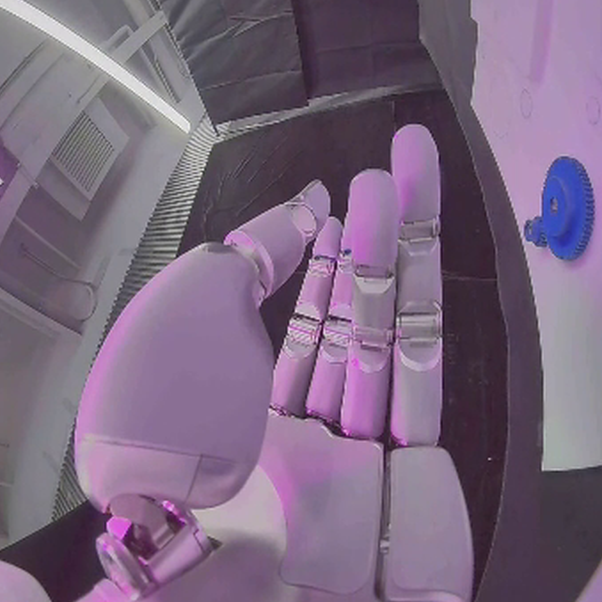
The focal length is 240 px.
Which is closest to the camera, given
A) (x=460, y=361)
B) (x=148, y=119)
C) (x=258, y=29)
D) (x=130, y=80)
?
(x=460, y=361)

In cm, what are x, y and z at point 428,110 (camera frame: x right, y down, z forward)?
(60.0, -65.0, 87.4)

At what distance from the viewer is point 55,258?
1.059 meters

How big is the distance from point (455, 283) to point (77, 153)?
2.281 metres

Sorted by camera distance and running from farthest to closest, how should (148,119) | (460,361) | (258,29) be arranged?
(148,119) > (258,29) > (460,361)

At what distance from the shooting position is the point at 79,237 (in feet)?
3.964

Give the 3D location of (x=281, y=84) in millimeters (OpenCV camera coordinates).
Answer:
(-69, -903, 1050)

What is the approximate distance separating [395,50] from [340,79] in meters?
0.299

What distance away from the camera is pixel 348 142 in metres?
0.949

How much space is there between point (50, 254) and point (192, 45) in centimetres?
144.2

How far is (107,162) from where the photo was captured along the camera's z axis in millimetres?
1349

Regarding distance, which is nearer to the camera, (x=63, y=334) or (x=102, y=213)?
(x=63, y=334)

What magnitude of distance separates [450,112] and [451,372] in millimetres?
857

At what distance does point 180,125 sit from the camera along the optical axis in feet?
4.827

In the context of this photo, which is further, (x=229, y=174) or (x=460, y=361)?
(x=229, y=174)

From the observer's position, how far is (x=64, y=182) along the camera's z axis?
1052 mm

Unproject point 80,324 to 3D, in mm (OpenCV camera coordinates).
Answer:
(-1441, 159, 1152)

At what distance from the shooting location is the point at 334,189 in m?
0.891

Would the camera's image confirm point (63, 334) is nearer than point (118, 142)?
Yes

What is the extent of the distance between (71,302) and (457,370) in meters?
2.095

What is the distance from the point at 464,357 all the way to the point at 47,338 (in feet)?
7.078

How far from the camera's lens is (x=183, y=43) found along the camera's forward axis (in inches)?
33.73

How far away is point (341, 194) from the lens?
87.4 centimetres
